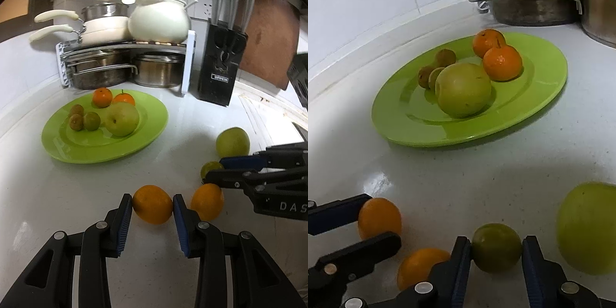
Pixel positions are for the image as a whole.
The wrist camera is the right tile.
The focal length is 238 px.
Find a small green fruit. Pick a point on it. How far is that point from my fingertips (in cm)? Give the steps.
Where the fingertips would meet: at (498, 243), depth ≈ 12.9 cm
Small green fruit: at (497, 247), depth ≈ 11.5 cm
Ahead = object depth - fingertip depth = 11.5 - 12.9 = -1.4 cm
Right of the fingertips ≈ 0.0 cm
Down from the fingertips ≈ -0.2 cm
Total distance = sqrt(ahead^2 + right^2 + down^2) = sqrt((-1.4)^2 + 0.0^2 + (-0.2)^2) = 1.4 cm
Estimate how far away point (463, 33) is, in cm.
37.6
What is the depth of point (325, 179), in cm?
21.2
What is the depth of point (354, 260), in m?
0.10
